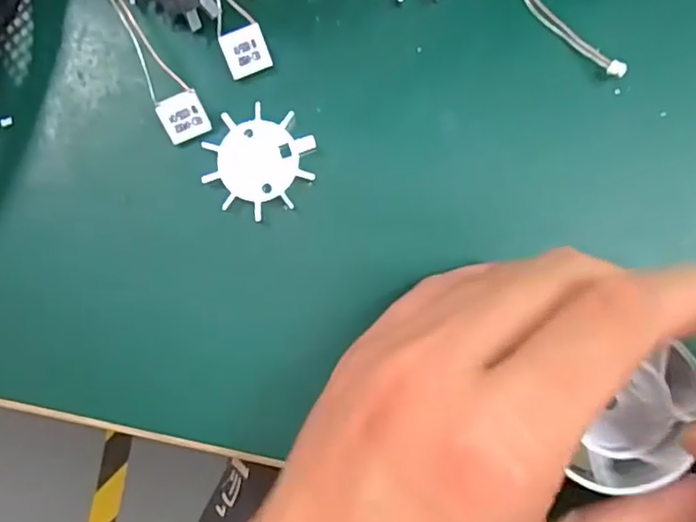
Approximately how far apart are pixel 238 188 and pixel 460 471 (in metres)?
0.128

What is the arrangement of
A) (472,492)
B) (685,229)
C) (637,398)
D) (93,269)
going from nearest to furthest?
(472,492), (637,398), (685,229), (93,269)

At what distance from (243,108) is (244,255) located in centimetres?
5.3

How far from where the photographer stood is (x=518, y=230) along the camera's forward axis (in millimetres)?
225

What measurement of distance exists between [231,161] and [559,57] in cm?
12.2

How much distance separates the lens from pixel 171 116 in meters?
0.217

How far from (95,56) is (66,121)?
27 mm

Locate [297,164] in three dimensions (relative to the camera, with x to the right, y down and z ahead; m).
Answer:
(-0.018, -0.035, 0.220)

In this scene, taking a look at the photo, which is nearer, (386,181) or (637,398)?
(637,398)

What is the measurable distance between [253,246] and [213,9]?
0.085 meters

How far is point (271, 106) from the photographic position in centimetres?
22.3

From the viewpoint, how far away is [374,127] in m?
0.224

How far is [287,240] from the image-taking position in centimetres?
22.4

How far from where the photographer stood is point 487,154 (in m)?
0.225

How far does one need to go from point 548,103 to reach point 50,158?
0.610 feet

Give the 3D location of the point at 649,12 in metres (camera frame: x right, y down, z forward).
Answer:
(0.105, -0.087, 0.224)

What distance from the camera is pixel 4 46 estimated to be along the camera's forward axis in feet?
0.749

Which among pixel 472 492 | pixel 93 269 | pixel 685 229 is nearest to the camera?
pixel 472 492

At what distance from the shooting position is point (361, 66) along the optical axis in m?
0.225

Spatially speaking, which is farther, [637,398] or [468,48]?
[468,48]

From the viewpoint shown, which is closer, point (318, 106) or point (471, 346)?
point (471, 346)

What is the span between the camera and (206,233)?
0.741ft

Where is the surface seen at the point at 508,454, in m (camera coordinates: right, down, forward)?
(0.034, 0.042, 0.134)
